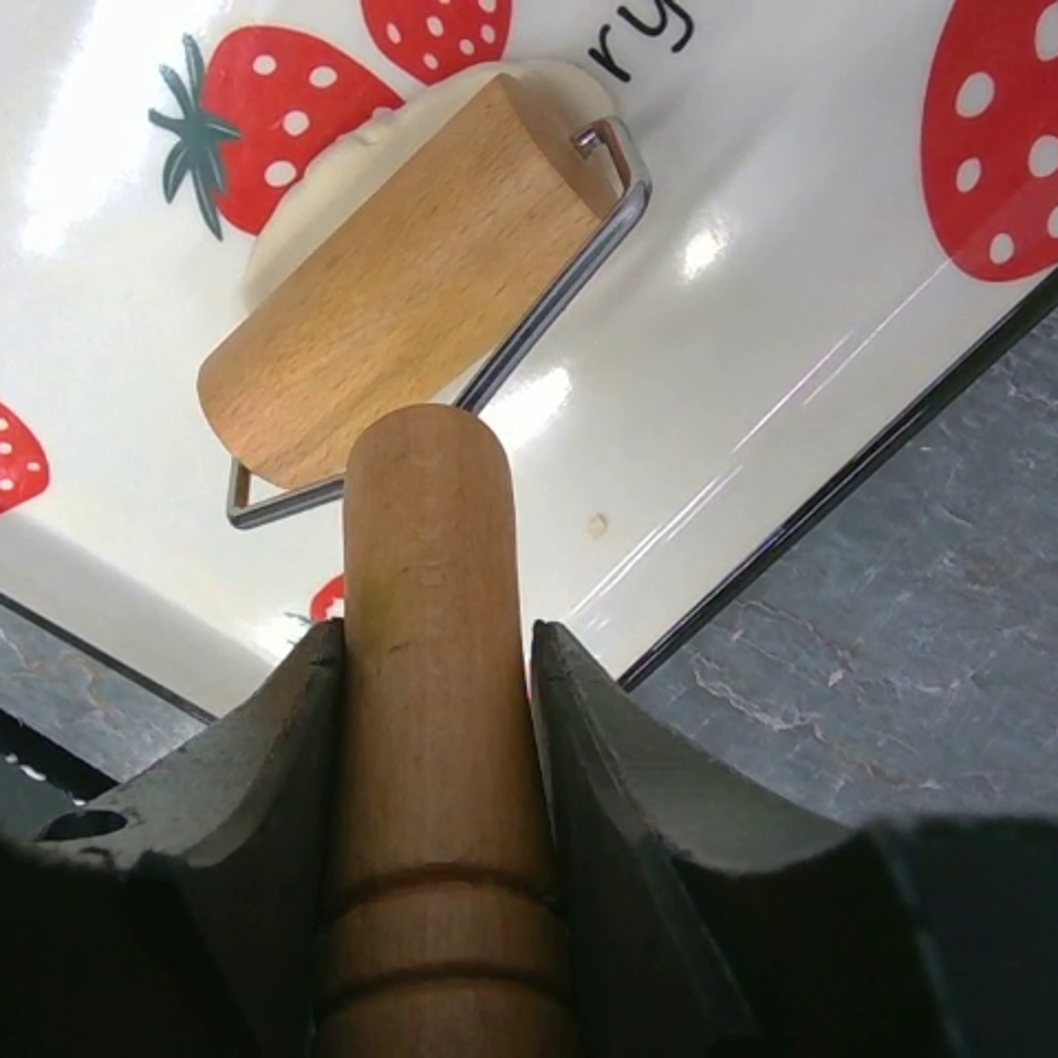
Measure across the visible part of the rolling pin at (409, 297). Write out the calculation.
True size: about 3.8 cm
Edge pixels: (340, 225), (473, 363)
Apparent size = sqrt((473 - 340)^2 + (363 - 225)^2) = 192 px
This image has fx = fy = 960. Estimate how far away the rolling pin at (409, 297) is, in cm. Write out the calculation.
Distance = focal length * true size / apparent size = 960 * 3.8 / 192 = 19.0 cm
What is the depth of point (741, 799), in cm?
8.0
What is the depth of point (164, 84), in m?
0.212
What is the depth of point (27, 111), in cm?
21.9
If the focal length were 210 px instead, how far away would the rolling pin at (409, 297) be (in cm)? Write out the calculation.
Distance = focal length * true size / apparent size = 210 * 3.8 / 192 = 4.2 cm
